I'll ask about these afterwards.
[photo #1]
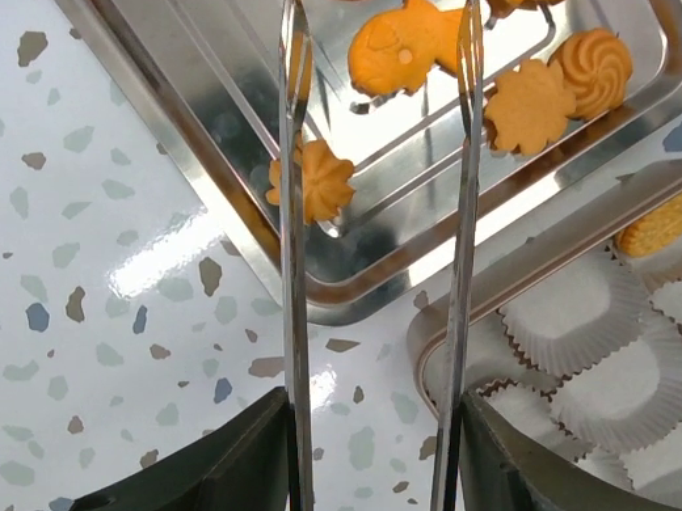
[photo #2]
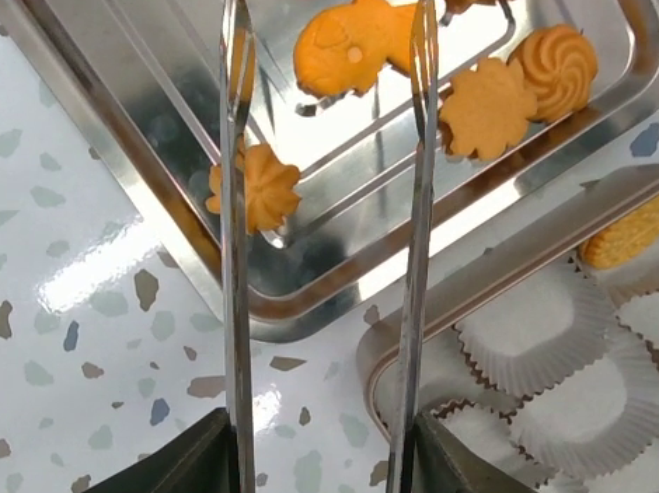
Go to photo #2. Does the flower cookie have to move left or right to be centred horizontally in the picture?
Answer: left
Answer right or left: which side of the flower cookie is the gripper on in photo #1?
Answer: left
